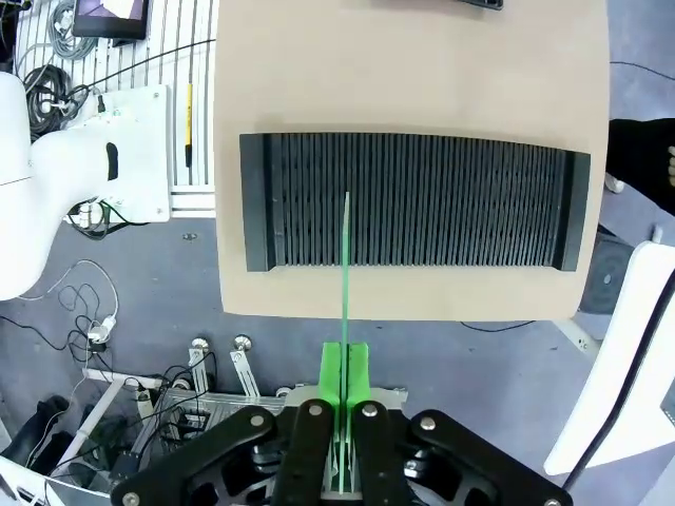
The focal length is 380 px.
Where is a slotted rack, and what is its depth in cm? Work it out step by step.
Pixel: (454, 201)
Endpoints: (414, 133), (414, 264)
Span in the image = 264 - 133 = 131 px
Physical span ≈ 17.7 cm
Distance from the camera = focal length * physical span / span in the image = 380 * 17.7 / 131 = 51.3 cm
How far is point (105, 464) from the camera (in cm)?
161.5
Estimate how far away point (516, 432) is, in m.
1.848
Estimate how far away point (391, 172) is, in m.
0.475
